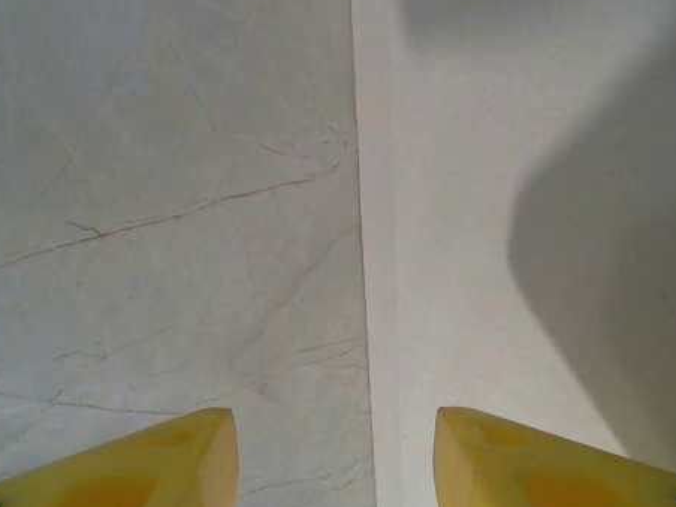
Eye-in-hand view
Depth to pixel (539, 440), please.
3.1 in
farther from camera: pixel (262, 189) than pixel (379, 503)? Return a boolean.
False
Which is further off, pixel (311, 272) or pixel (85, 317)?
Pixel (311, 272)
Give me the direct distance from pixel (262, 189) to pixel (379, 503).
4.5 in
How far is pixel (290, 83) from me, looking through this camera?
5.6 in
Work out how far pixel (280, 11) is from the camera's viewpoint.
5.3 in
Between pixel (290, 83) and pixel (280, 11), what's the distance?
0.7 in
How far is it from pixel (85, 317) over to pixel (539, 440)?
3.9 in
